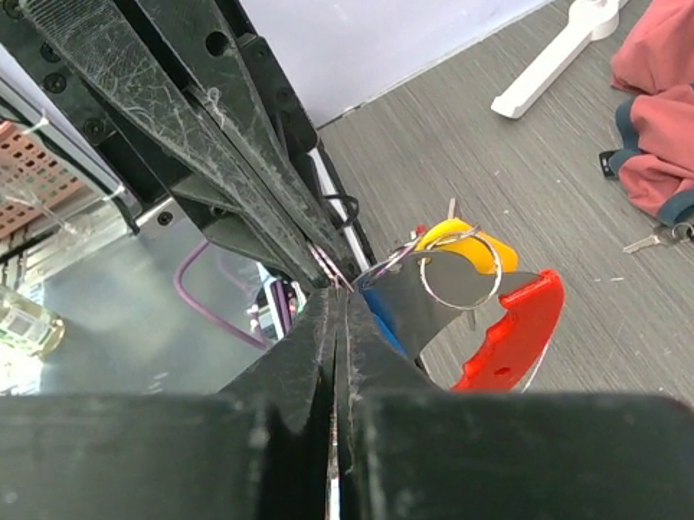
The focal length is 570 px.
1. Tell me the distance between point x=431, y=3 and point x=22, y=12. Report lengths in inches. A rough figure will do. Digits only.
28
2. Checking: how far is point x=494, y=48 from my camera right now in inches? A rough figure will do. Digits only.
30
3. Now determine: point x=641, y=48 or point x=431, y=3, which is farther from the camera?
point x=431, y=3
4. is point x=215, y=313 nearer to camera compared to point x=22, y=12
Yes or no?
No
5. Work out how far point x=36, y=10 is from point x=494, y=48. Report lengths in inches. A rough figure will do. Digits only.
27
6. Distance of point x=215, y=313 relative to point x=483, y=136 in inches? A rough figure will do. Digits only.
15
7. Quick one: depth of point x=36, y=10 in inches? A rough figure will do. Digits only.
6
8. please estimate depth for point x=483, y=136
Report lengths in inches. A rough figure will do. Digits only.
27
